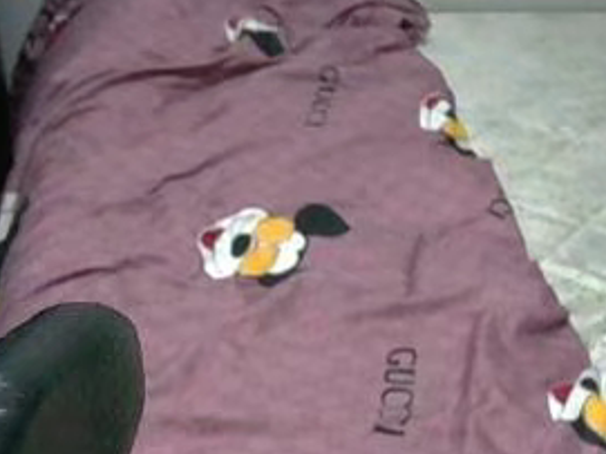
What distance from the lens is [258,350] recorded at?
652 mm

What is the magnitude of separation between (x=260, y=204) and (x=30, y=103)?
1.216ft

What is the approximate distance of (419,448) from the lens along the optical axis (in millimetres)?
559

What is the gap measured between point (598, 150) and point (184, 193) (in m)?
0.45

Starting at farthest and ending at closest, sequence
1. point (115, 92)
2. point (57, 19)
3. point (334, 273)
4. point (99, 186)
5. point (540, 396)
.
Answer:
point (57, 19) > point (115, 92) > point (99, 186) > point (334, 273) > point (540, 396)

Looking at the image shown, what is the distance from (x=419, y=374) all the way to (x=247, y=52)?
21.65 inches

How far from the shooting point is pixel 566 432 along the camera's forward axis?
0.56m

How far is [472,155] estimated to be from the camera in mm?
942

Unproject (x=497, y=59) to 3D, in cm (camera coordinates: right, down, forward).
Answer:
(25.8, -22.1, 121.7)

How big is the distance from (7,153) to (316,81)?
410 mm

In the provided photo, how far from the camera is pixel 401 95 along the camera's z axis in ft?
3.37

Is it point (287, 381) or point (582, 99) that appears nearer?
point (287, 381)

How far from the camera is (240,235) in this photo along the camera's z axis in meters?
0.79

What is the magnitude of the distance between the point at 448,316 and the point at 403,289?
0.160 feet

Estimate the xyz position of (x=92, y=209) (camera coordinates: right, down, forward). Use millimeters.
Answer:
(-183, -14, 822)

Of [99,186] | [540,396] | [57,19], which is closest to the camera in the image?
[540,396]

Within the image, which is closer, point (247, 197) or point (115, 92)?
point (247, 197)

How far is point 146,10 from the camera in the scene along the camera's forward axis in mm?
1115

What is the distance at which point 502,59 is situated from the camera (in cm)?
121.8

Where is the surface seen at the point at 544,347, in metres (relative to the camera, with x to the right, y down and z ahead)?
(0.174, 0.088, 0.647)

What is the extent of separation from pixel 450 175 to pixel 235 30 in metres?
0.36

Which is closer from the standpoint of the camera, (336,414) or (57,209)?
(336,414)

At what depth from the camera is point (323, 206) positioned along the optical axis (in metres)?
0.82
